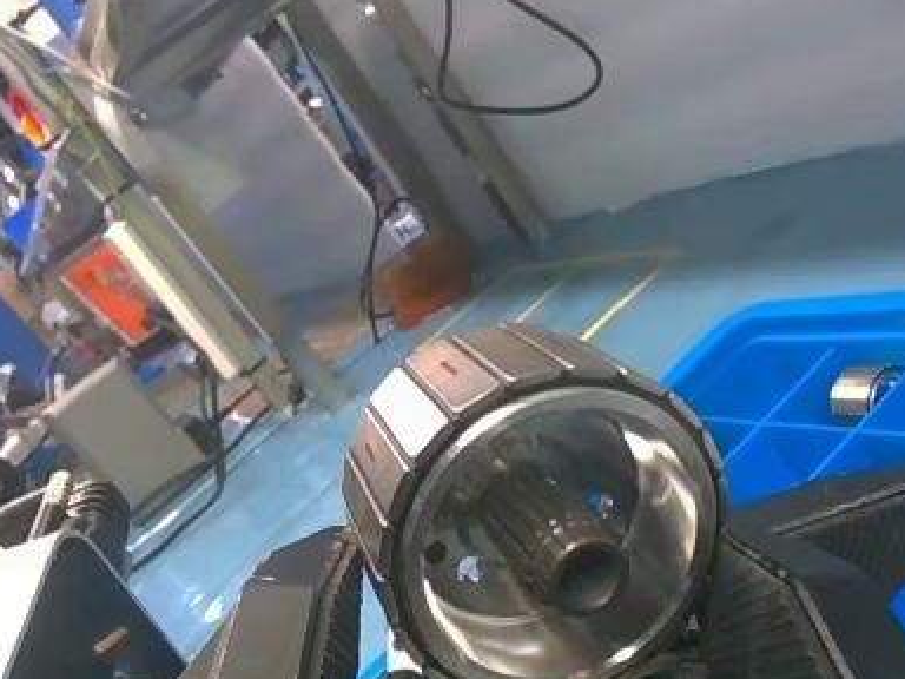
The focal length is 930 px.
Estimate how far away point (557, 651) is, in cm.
9.3
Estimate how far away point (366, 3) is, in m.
0.933
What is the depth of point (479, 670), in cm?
9.2
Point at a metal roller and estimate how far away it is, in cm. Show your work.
Position in the image: (533, 491)
Edge pixels: (359, 426), (691, 609)
Span in pixels = sqrt((691 - 359)^2 + (609 - 426)^2) = 379 px
Actual span: about 3.8 cm
Distance from the camera = focal length * actual span / span in pixels = 930 * 3.8 / 379 = 9.3 cm
